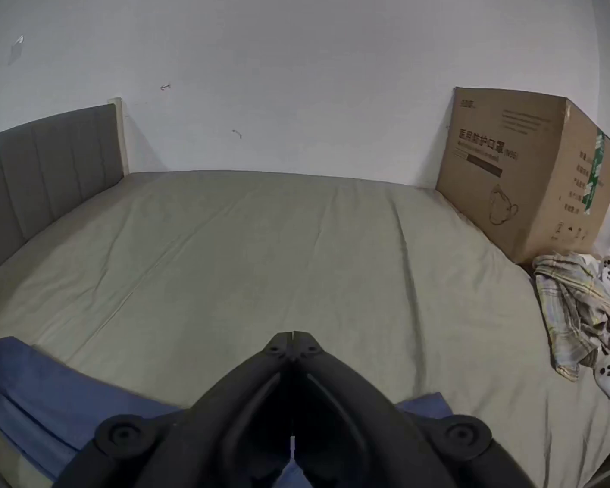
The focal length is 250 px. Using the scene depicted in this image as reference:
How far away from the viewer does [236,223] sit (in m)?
0.600

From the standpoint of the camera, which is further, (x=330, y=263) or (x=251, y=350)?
(x=330, y=263)

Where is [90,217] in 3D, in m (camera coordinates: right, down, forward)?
(-0.666, -0.076, 0.565)

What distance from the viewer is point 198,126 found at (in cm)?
89.6

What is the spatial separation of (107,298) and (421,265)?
629mm

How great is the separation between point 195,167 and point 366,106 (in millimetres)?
781

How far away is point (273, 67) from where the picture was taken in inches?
30.93

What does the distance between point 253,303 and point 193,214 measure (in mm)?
375

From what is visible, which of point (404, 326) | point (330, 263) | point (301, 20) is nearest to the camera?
point (404, 326)

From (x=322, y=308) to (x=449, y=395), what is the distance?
0.774 feet

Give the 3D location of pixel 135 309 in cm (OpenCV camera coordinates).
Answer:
(-27.4, 11.0, 32.7)

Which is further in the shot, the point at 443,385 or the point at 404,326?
the point at 404,326

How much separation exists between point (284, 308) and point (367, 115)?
86.1 centimetres

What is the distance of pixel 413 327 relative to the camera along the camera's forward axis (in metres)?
0.356

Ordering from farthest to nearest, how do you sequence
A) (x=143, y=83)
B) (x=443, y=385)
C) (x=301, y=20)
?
(x=143, y=83)
(x=301, y=20)
(x=443, y=385)

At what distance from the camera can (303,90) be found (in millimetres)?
839

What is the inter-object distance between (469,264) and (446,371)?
33.6cm

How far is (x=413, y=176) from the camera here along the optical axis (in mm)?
1029

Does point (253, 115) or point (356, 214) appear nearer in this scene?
point (356, 214)

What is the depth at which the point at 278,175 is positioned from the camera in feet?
3.164

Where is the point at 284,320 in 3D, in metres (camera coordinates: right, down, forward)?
(-0.030, 0.116, 0.356)

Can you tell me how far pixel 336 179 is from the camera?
986 millimetres

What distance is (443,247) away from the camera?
0.578m
